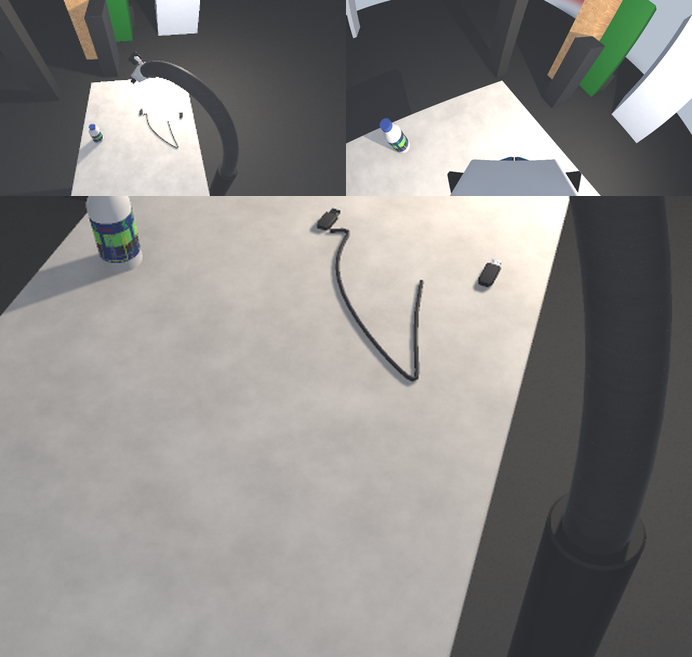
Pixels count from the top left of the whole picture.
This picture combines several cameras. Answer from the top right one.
- Distance of the bottle @ (394, 136) from the lens?
Options: 0.51 meters | 0.28 meters
- 0.28 meters
- Tell me how far it is between the bottle @ (394, 136) and pixel (483, 87).
Options: 3.64 meters | 1.67 meters | 0.77 meters | 0.35 meters
- 0.35 meters
- Which sits closer to the camera, pixel (522, 50) or pixel (440, 46), in this frame?
Options: pixel (440, 46) | pixel (522, 50)
- pixel (440, 46)
- Which is farther away in this picture, pixel (638, 159) or pixel (483, 87)?
Options: pixel (483, 87) | pixel (638, 159)
- pixel (638, 159)
- Kindly provide the distance between pixel (448, 27) and pixel (638, 159).
Options: 2.08 meters | 3.03 meters
- 3.03 meters
- camera to pixel (597, 122) distance pls
Options: 0.78 meters | 1.55 meters
- 1.55 meters
- farther from camera: pixel (428, 47) or pixel (448, 27)?
Options: pixel (448, 27) | pixel (428, 47)
- pixel (448, 27)
